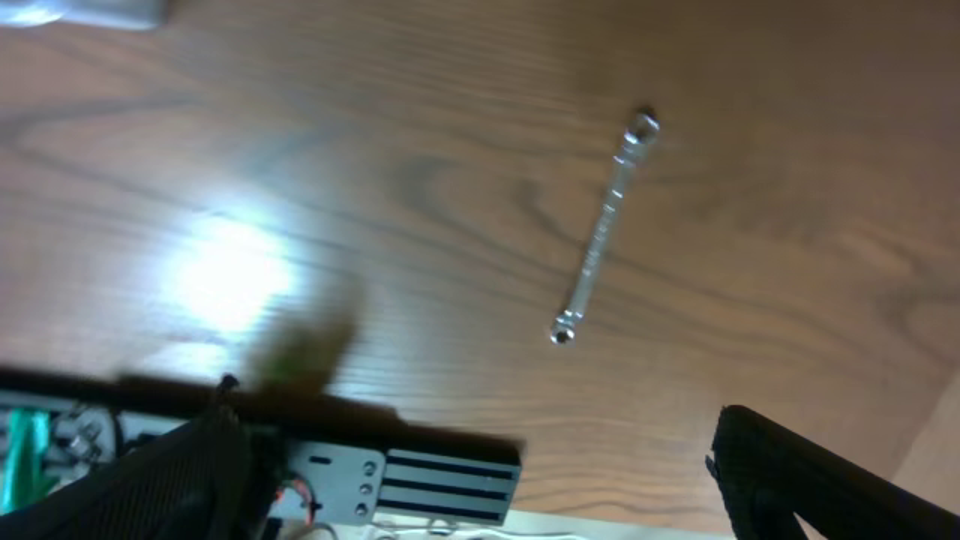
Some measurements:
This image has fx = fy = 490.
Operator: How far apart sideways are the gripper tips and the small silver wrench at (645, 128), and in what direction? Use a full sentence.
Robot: The TCP must translate sideways to align with the small silver wrench, by 11 cm to the right.
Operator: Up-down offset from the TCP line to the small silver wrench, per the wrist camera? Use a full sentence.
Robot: In the tool frame, the up-or-down offset from the tool line to the small silver wrench is 2 cm up.
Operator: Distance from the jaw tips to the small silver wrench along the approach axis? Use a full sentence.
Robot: Counting only the direction the gripper points, the small silver wrench is ahead of the jaw tips by 25 cm.
